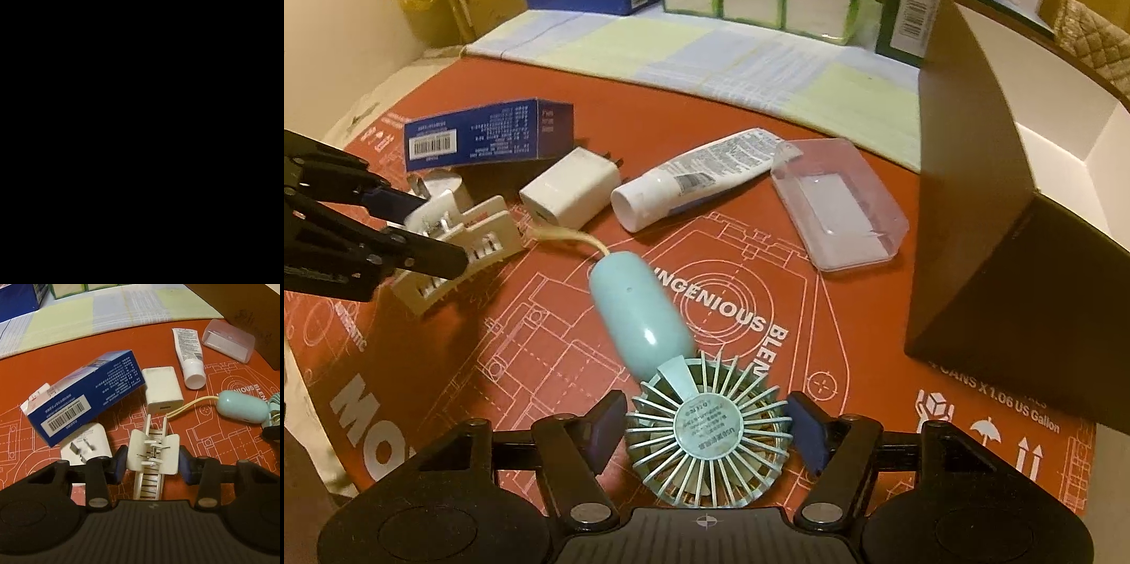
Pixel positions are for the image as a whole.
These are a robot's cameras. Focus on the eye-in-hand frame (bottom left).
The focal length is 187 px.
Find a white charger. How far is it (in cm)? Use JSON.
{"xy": [163, 389], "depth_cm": 20.6}
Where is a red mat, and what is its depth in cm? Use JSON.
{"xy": [33, 370], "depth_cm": 24.6}
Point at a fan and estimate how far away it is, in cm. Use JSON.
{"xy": [241, 406], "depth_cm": 19.8}
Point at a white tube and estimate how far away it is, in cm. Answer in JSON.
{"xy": [188, 355], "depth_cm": 24.6}
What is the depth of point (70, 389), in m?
0.151
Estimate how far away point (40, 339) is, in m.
0.280
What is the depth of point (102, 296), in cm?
36.3
